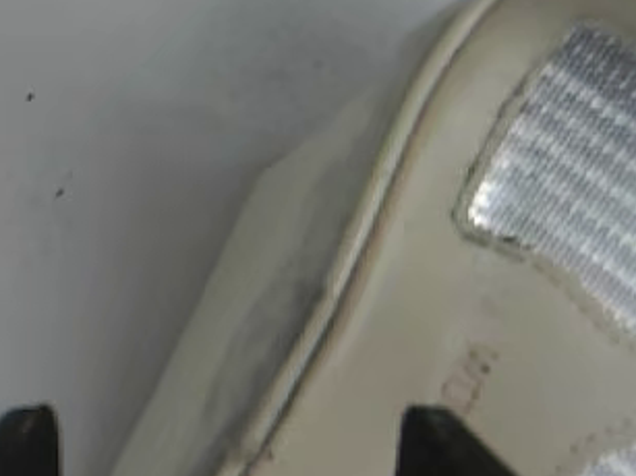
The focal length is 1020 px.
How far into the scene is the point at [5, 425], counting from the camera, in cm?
In camera coordinates, the point at [5, 425] has a depth of 10.8 cm.
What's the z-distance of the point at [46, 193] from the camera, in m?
From the viewpoint of this photo, the point at [46, 193] is 0.309 m away.
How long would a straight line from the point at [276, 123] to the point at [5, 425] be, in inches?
The distance of the point at [276, 123] from the point at [5, 425] is about 9.0 in.
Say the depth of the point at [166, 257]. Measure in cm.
Measured from the camera, the point at [166, 257] is 31.4 cm away.
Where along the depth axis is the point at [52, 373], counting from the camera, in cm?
The point at [52, 373] is at a depth of 30.2 cm.
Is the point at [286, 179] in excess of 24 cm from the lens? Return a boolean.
True
